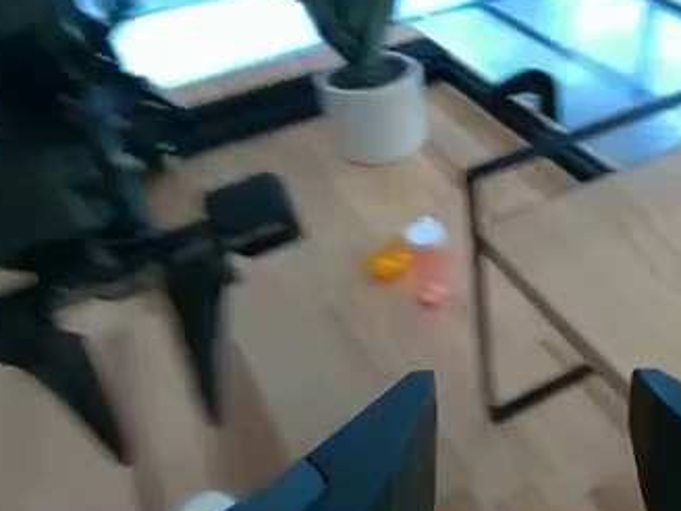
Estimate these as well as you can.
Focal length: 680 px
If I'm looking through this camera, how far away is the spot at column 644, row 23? Depth: 283.4 centimetres.
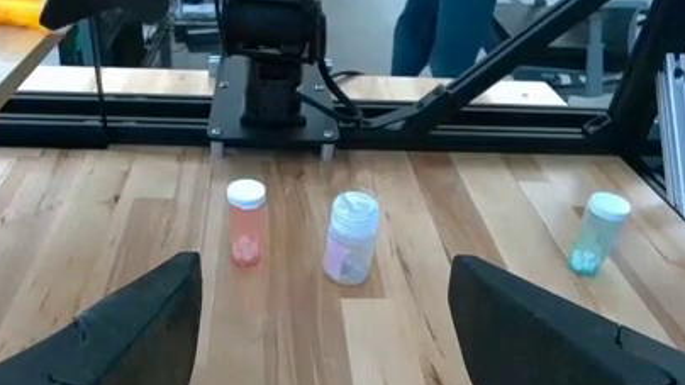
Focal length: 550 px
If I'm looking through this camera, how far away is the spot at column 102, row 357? Depth: 6.2 centimetres.
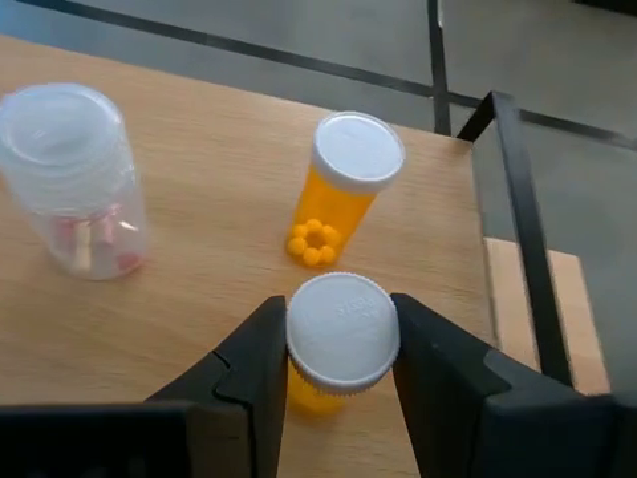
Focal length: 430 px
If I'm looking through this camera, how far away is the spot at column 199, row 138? Depth: 19.4 centimetres.
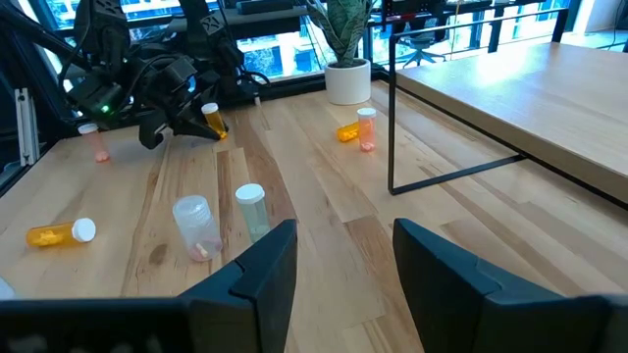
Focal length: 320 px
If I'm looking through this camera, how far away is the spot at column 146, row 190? Depth: 44.8 centimetres.
